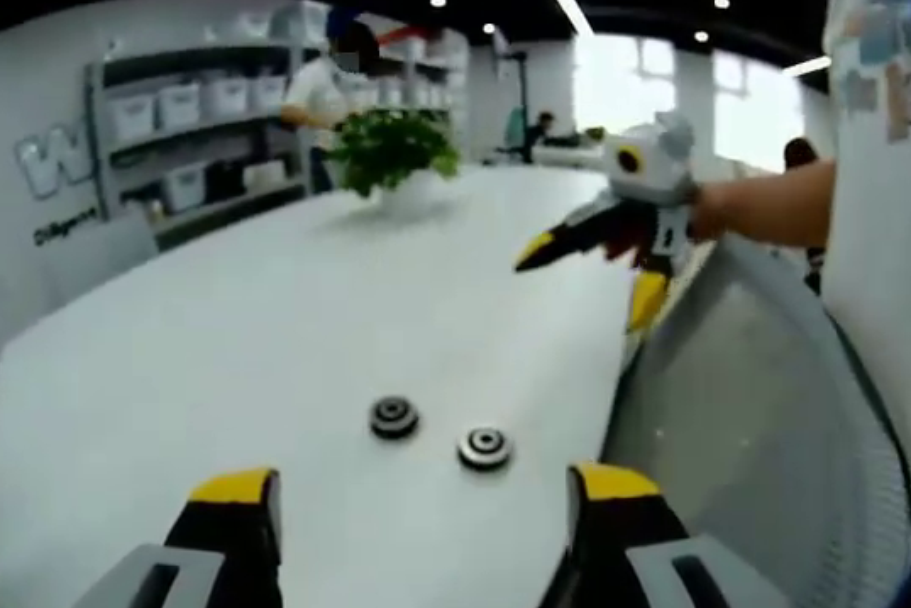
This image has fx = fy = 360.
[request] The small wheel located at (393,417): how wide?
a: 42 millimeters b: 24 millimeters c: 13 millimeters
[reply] a
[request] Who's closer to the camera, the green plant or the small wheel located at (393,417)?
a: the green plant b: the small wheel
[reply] b
